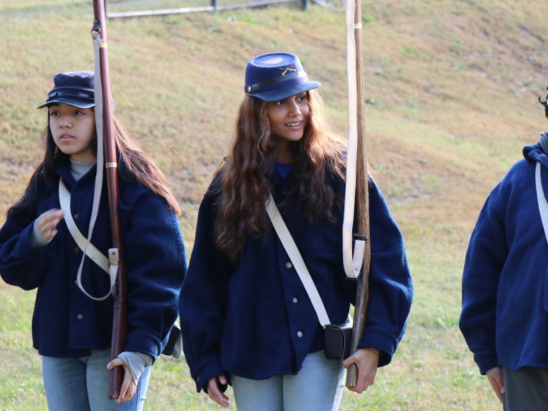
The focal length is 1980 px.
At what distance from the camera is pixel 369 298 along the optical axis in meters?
7.12

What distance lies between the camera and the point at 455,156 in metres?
27.7

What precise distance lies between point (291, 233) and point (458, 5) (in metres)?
34.6

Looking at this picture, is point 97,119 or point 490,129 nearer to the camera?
point 97,119

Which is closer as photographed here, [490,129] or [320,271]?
[320,271]

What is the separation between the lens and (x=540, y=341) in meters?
6.85

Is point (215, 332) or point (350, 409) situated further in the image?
point (350, 409)

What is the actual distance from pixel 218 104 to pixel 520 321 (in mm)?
19316

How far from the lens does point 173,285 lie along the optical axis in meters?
7.82

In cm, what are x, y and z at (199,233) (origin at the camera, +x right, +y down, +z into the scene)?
(-28, 10, 734)

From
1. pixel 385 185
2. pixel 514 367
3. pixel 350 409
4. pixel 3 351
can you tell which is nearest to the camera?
pixel 514 367

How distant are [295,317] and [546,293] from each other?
891mm

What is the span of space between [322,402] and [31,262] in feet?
4.64

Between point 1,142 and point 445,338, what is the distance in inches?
308

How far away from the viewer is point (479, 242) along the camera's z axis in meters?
7.42

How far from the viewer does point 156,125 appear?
24.0m

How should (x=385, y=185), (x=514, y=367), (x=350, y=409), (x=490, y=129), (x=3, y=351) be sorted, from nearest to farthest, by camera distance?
1. (x=514, y=367)
2. (x=350, y=409)
3. (x=3, y=351)
4. (x=385, y=185)
5. (x=490, y=129)

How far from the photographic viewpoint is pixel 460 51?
37822 mm

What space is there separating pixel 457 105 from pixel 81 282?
2582 cm

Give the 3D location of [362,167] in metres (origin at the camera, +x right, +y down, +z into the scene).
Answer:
(0.31, -0.13, 6.99)

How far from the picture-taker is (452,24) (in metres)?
39.7

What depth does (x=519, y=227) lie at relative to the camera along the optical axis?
716 cm

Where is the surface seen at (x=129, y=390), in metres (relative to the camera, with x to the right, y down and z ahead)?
(-0.54, 0.69, 7.45)
